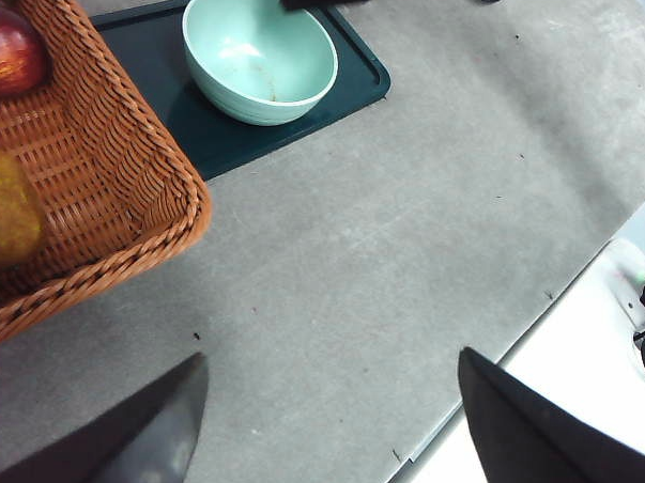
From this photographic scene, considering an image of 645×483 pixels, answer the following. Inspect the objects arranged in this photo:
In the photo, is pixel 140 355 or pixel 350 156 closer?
pixel 140 355

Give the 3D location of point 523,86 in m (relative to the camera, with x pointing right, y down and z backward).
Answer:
(0.242, -0.187, -0.583)

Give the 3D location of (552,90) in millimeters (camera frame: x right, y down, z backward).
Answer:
(285, -188, -600)

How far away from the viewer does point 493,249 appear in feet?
1.48

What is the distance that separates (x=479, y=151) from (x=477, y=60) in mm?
139

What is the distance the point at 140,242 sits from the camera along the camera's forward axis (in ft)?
0.91

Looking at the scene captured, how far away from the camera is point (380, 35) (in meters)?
0.53

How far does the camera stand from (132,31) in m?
0.41

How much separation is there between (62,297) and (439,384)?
10.41 inches

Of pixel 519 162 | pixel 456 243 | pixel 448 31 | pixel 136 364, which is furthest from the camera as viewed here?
pixel 448 31

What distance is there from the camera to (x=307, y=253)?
379 mm

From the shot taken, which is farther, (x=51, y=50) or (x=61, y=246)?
(x=51, y=50)

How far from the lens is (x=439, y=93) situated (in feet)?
1.71

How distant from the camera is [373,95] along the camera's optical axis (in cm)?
47.4

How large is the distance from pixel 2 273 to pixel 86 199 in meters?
0.07

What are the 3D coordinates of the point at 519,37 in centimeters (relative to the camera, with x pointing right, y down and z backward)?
(25.3, -26.2, -62.4)

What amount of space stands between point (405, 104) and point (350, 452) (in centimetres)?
33.6

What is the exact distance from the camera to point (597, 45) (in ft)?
2.27

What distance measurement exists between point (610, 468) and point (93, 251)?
1.009 feet

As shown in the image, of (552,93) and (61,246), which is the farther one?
(552,93)

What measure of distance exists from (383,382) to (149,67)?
1.015 ft

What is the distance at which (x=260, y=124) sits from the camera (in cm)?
39.2

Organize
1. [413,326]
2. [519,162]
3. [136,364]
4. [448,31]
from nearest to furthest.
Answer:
[136,364]
[413,326]
[519,162]
[448,31]
